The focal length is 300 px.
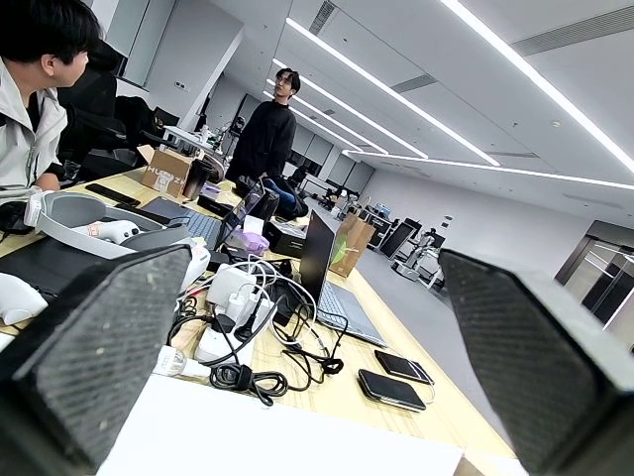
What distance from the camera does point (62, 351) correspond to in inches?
1.91

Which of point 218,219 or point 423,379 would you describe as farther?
point 218,219

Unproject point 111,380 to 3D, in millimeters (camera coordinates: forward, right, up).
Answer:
(60, -40, -27)

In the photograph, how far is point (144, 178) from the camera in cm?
112.5

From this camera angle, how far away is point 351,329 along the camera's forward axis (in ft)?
2.754

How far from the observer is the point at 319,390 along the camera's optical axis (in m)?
0.553

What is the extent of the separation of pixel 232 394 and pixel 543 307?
462 millimetres

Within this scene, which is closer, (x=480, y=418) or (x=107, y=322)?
(x=107, y=322)

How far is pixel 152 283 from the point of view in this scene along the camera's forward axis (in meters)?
0.072

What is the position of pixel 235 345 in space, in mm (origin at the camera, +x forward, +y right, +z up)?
(512, -136, -171)

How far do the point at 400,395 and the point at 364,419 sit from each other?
136 mm

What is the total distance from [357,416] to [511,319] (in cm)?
55.9

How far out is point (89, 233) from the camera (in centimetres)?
54.4

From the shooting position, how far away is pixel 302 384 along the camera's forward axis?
1.793 feet

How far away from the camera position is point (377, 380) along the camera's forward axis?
645mm

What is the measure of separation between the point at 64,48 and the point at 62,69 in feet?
0.177

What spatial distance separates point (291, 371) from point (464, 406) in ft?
1.655

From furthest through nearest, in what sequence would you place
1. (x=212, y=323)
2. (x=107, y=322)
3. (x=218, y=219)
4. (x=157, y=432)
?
(x=218, y=219), (x=212, y=323), (x=157, y=432), (x=107, y=322)

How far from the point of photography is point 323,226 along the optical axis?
0.875 meters

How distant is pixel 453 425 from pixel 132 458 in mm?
632

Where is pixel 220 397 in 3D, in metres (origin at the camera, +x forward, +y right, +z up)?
(0.424, -0.133, -0.214)

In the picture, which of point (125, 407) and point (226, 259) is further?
point (226, 259)

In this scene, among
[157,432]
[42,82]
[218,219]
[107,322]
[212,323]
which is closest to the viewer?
[107,322]
